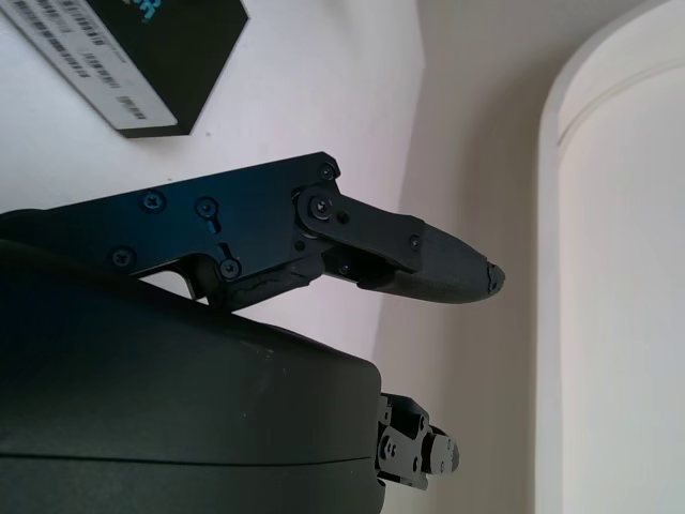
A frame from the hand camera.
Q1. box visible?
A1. yes

